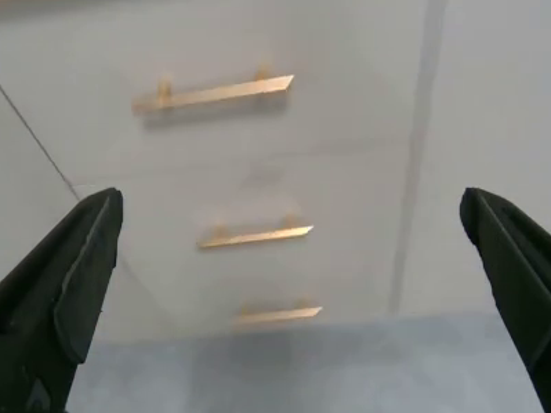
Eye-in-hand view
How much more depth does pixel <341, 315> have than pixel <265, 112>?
approx. 14.4 inches
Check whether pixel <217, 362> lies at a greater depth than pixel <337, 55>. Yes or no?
yes
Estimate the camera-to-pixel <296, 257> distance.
approx. 27.6 inches
